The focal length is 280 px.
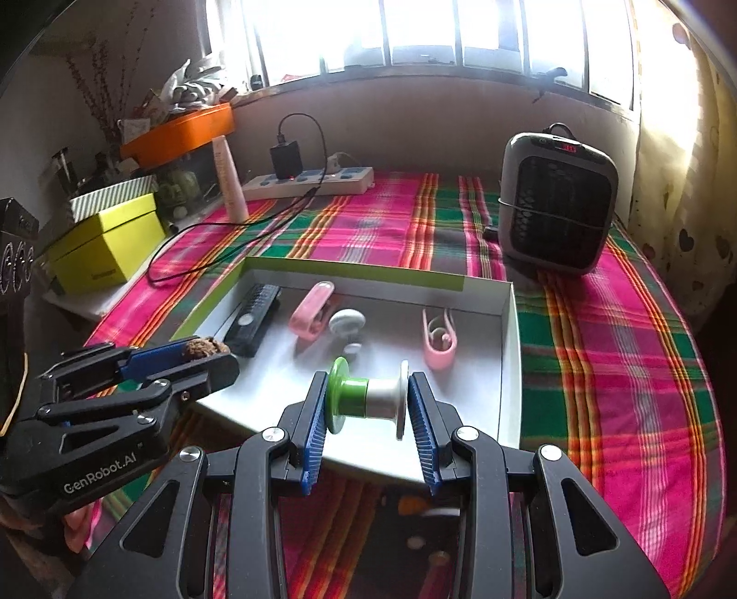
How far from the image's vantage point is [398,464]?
0.141m

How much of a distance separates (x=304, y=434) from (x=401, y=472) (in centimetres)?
8.8

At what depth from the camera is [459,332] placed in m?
0.203

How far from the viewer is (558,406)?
0.150 metres

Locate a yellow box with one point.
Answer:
(108, 242)

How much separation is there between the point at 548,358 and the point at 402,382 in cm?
14.3

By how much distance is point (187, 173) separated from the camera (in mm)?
450

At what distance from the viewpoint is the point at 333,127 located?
499 millimetres

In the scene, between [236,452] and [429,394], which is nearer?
[236,452]

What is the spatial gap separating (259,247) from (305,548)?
32.0 centimetres

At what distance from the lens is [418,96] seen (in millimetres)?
422

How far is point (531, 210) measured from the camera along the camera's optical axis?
21.0 cm

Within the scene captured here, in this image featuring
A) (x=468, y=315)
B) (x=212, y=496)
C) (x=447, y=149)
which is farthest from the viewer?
(x=447, y=149)

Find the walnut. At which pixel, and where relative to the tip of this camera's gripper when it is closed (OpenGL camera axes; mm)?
(205,346), offset (-87, 17, -4)

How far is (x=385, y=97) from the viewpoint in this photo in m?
0.437

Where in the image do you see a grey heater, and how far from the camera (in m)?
[558, 202], 0.195 m

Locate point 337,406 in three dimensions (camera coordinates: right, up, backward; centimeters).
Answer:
(-1.1, -3.7, -10.5)

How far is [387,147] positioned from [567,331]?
1.574ft

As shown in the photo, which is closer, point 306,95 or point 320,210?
point 320,210

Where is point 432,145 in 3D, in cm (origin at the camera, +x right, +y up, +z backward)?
(12.8, 31.9, -47.7)
